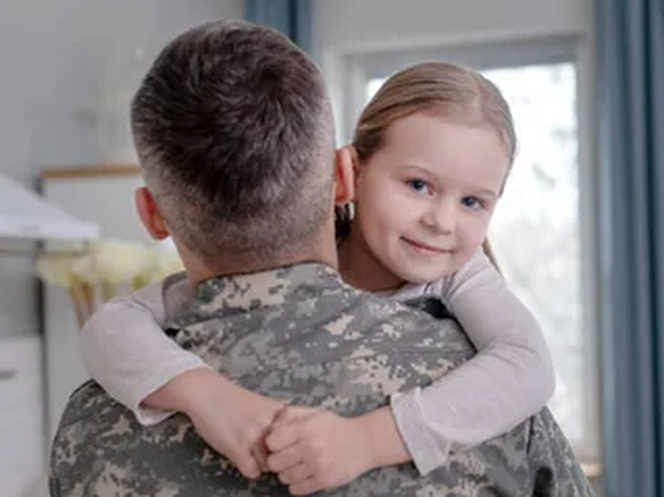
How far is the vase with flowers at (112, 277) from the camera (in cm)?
286.1
